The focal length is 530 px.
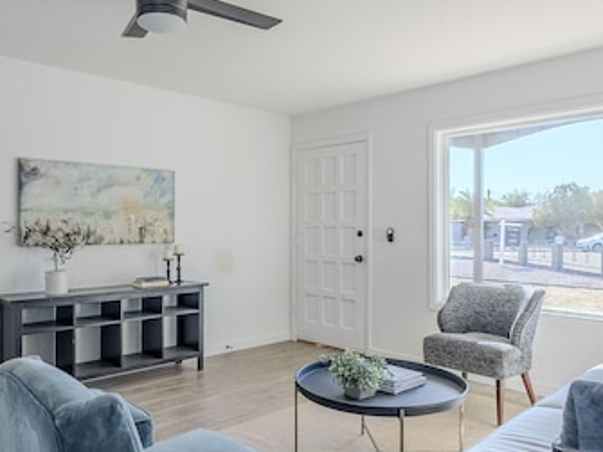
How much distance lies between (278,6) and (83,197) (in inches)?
88.9

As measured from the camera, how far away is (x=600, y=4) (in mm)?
2943

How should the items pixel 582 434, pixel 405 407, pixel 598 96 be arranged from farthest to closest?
pixel 598 96 → pixel 405 407 → pixel 582 434

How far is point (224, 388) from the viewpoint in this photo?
3.99m

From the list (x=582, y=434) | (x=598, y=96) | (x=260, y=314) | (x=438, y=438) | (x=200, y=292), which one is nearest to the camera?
(x=582, y=434)

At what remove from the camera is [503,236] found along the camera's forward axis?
4357 millimetres

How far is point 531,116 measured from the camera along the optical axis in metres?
3.99

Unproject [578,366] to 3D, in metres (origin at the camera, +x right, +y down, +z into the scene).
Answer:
(1.94, 0.98, 3.79)

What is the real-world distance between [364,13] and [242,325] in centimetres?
329

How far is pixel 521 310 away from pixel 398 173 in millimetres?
1697

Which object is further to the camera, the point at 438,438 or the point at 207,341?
the point at 207,341

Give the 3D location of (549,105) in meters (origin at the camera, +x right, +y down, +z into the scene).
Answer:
(1.79, -0.87, 3.88)

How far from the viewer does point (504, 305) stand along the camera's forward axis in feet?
12.2

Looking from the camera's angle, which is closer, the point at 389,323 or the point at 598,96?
the point at 598,96

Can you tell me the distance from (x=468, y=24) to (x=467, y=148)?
1.52 metres

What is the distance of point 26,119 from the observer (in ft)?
12.6

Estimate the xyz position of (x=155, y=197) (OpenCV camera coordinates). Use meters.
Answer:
(-1.29, -0.25, 4.60)

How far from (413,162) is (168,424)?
2.91 metres

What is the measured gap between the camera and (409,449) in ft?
9.54

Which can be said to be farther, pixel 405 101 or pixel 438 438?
pixel 405 101

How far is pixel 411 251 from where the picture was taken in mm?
4704

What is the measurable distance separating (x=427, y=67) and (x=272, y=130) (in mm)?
2000

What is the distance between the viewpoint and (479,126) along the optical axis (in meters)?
4.29
